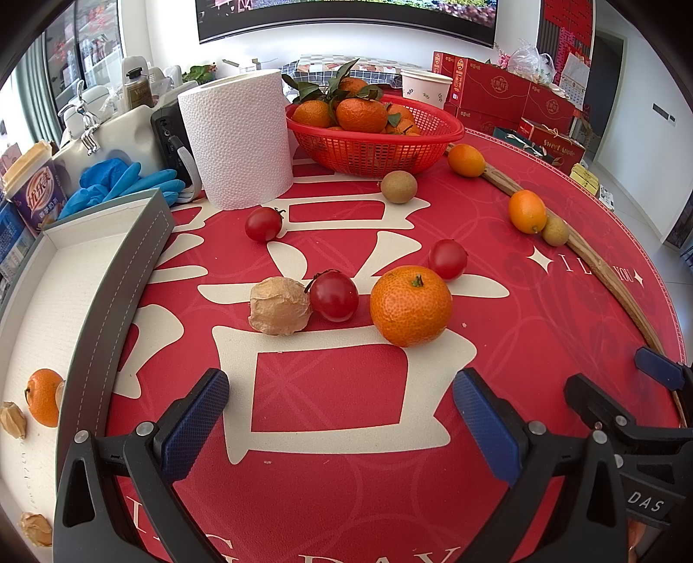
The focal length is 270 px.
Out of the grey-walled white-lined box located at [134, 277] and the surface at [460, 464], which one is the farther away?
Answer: The grey-walled white-lined box located at [134, 277].
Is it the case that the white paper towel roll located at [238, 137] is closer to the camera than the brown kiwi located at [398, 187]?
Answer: Yes.
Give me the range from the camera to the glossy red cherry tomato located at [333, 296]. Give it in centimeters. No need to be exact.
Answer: Around 12 cm.
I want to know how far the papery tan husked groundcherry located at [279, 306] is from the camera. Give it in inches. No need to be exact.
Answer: Around 4 in.
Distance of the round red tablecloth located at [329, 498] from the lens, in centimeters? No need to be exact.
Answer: Around 8 cm.
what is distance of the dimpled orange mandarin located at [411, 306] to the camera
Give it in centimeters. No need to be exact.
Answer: Around 10 cm.
